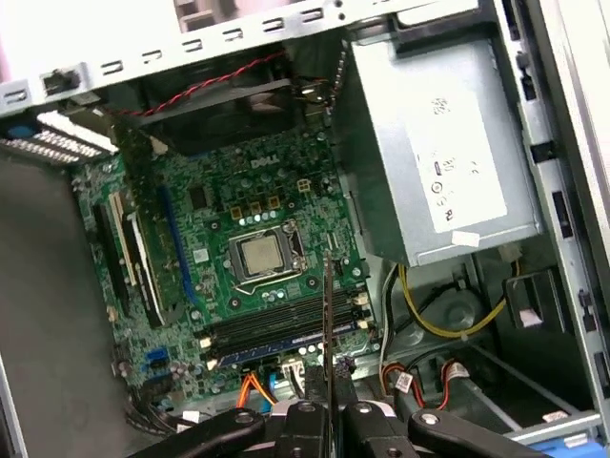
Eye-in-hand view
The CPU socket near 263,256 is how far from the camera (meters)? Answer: Its depth is about 0.351 meters.
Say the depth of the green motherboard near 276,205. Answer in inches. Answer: The green motherboard near 276,205 sits about 13.9 inches away.
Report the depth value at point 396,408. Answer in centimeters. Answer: 29.7 centimeters.
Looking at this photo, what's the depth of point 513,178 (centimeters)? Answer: Estimated at 21.5 centimeters.
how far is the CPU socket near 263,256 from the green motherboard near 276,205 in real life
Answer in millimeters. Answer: roughly 48 millimeters
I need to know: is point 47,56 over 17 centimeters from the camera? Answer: yes
